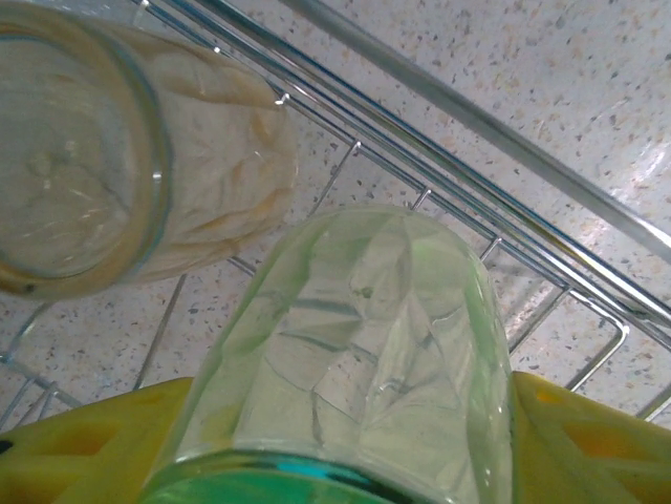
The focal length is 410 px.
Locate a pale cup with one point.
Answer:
(210, 179)

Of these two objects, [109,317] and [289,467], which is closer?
[289,467]

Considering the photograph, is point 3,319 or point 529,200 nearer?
point 529,200

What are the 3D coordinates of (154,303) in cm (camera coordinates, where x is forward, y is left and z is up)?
(20.2, 9.0, -2.6)

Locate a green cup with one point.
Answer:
(367, 347)

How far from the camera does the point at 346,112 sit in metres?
0.17

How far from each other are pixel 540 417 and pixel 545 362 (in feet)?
0.39

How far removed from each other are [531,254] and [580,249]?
1.9cm

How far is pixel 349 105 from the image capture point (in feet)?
0.54

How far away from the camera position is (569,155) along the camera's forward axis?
15.7 centimetres

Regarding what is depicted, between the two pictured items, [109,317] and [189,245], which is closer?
[189,245]

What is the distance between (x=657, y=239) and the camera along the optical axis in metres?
0.16

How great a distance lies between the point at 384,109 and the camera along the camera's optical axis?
162mm

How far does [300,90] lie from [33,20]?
10.6cm

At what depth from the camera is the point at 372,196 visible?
6.77 inches

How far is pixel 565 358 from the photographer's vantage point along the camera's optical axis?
178mm

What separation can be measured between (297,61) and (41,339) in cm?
19.8

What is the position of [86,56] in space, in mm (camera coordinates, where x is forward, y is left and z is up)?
(70, 43, 34)

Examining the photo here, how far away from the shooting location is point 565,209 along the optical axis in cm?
16.2
